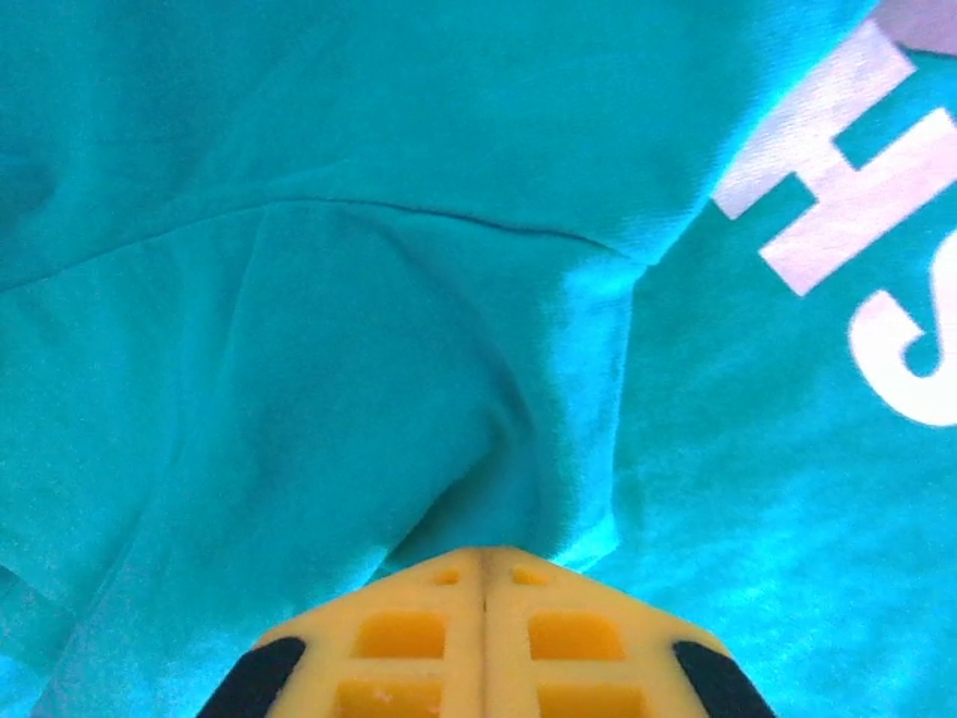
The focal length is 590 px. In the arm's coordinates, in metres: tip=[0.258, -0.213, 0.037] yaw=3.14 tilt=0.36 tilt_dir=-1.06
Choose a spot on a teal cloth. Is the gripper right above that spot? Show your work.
Teal cloth: pixel (337, 325)
Spot straight below the gripper: (489, 530)
Offset right in the picture ≈ -0.029 m
Offset up in the picture ≈ 0.033 m
Picture right, in the arm's axes = (cos(yaw), sin(yaw)) = (cos(3.14), sin(3.14)) = (-1.000, 0.002)
Picture up, in the arm's axes = (-sin(yaw), cos(yaw)) = (-0.002, -1.000)
Move = offset right × picture right + offset up × picture up = -0.029 × (-1.000, 0.002) + 0.033 × (-0.002, -1.000) = (0.029, -0.033) m
New position = tip + move = (0.258, -0.213) + (0.029, -0.033) = (0.287, -0.246) m
Length of the move = √(0.029² + (-0.033)²) = 0.044 m
Lined up (within 0.02 m)? 0.044 ≥ 0.02, so no
